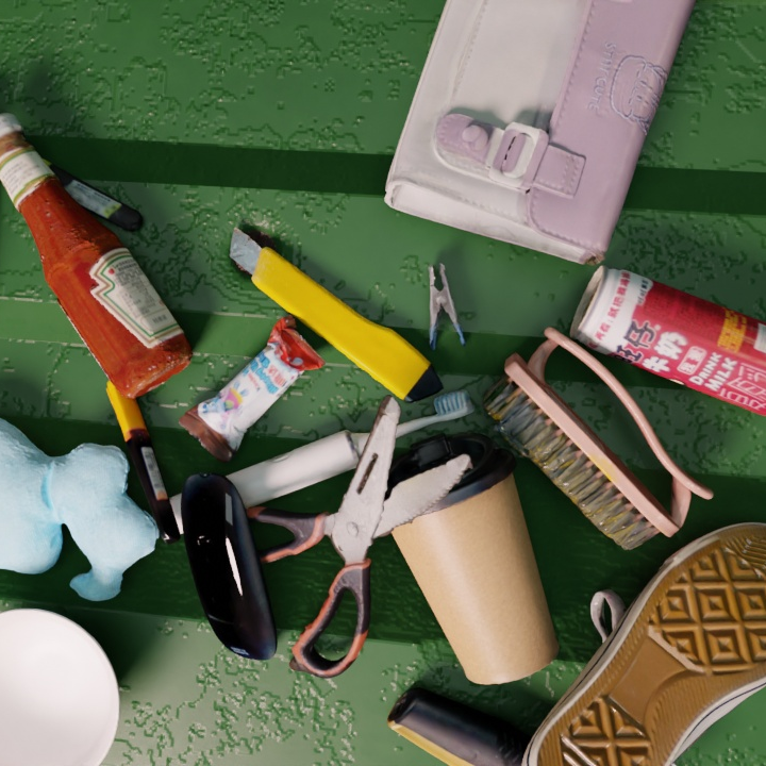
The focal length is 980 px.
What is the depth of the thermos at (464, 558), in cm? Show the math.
Edge pixels: (437, 434), (496, 685)
Real span across the view ≈ 16.0 cm
Apparent span = √((496 - 437)² + (685 - 434)²) = 258 px
Distance from the camera = focal length × real span / apparent span = 980 × 16.0 / 258 = 60.8 cm
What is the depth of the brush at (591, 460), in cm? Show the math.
Edge pixels: (508, 356), (680, 529)
Real span across the view ≈ 15.1 cm
Apparent span = √((680 - 508)² + (529 - 356)²) = 244 px
Distance from the camera = focal length × real span / apparent span = 980 × 15.1 / 244 = 60.6 cm
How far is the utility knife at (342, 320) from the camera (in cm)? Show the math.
Edge pixels: (232, 237), (435, 394)
Real span across the view ≈ 17.1 cm
Apparent span = √((435 - 232)² + (394 - 237)²) = 257 px
Distance from the camera = focal length × real span / apparent span = 980 × 17.1 / 257 = 65.2 cm
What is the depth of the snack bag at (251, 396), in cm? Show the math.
Edge pixels: (201, 444), (305, 339)
Real span across the view ≈ 9.9 cm
Apparent span = √((305 - 201)² + (444 - 339)²) = 148 px
Distance from the camera = focal length × real span / apparent span = 980 × 9.9 / 148 = 65.6 cm
